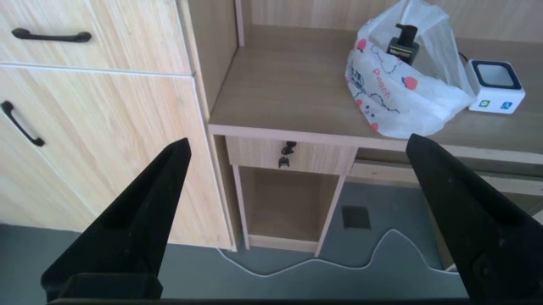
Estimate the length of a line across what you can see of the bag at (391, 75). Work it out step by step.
Physical span ~ 22.6 cm
Edge pixels: (350, 89), (458, 53)
Apparent span = sqrt((458 - 350)**2 + (89 - 53)**2) = 114 px
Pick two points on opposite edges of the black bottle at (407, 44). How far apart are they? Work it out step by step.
Physical span ~ 5.7 cm
Edge pixels: (392, 38), (418, 48)
Apparent span = sqrt((418 - 392)**2 + (48 - 38)**2) = 28 px
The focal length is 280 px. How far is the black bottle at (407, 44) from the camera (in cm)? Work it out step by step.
Depth = focal length * physical span / apparent span = 280 * 5.7 / 28 = 57.0 cm
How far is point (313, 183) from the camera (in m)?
1.069
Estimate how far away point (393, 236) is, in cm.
105.2
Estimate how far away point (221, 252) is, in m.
1.008
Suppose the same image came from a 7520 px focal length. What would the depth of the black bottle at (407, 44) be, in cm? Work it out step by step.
Depth = focal length * physical span / apparent span = 7520 * 5.7 / 28 = 1530.9 cm
